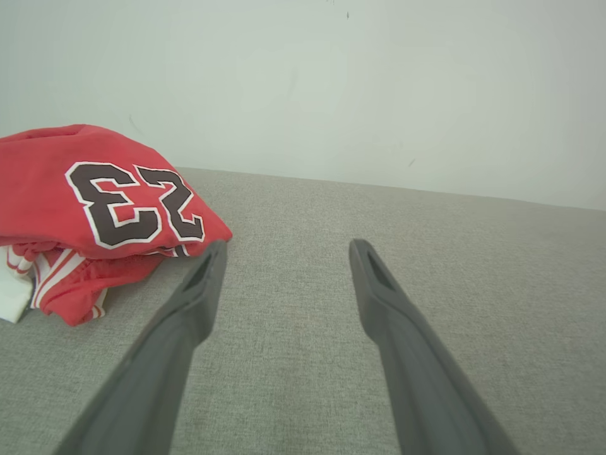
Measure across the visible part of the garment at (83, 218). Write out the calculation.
Real size ≈ 13.8 cm
Endpoints: (35, 277), (144, 146)
Apparent size = sqrt((144 - 35)^2 + (277 - 146)^2) = 170 px
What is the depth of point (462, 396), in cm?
5.8
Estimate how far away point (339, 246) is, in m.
0.311
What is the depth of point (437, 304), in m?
0.256
